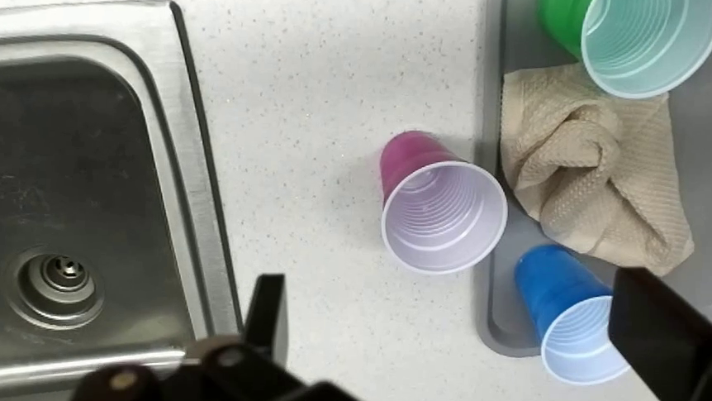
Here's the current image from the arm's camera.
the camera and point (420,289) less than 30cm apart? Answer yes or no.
no
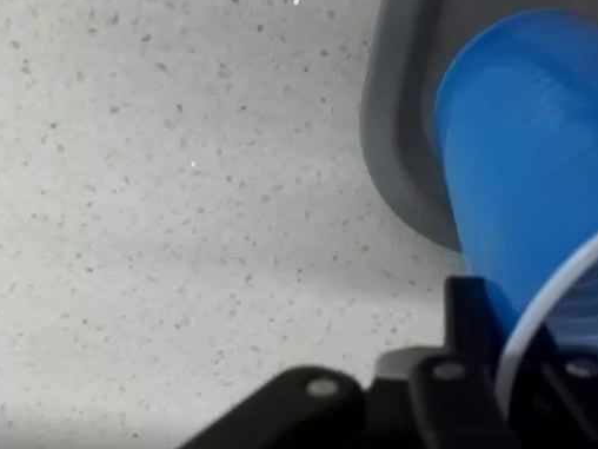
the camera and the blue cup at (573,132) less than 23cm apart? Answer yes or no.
yes
